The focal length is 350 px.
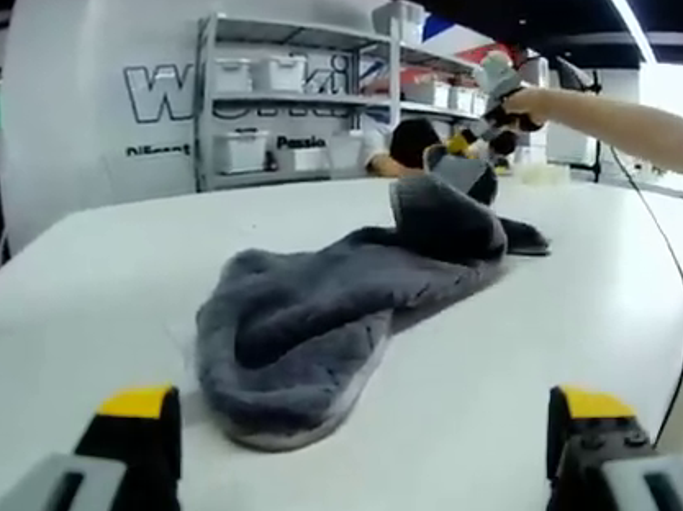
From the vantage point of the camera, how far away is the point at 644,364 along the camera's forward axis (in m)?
0.182

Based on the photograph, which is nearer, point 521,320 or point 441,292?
point 521,320

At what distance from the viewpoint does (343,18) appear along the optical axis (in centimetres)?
275.6

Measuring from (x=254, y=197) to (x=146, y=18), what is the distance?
6.954 feet

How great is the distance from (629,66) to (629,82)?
29.6 cm

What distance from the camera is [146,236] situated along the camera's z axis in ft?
1.895

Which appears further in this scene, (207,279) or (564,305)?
(207,279)

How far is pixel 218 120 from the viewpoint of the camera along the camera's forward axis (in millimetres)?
2365

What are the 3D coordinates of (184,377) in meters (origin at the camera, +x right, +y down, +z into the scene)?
(-0.111, 0.085, 0.213)

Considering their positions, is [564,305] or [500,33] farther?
[500,33]

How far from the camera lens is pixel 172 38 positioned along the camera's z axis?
1.999 meters

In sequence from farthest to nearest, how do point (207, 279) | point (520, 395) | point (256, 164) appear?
point (256, 164) → point (207, 279) → point (520, 395)

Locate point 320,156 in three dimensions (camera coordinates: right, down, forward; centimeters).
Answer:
(-15.9, -69.1, 236.0)

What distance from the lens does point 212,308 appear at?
23.5 centimetres

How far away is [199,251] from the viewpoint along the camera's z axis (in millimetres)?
493

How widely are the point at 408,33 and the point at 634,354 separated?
10.963ft

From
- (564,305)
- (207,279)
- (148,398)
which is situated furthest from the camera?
(207,279)

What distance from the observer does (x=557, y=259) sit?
1.436ft

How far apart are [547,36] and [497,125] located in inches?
209.98

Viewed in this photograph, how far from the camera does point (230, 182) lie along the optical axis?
2399mm

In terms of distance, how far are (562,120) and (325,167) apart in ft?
6.719

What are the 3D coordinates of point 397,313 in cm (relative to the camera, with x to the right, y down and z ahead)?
(5.0, 5.3, 30.7)

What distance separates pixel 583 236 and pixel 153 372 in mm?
711
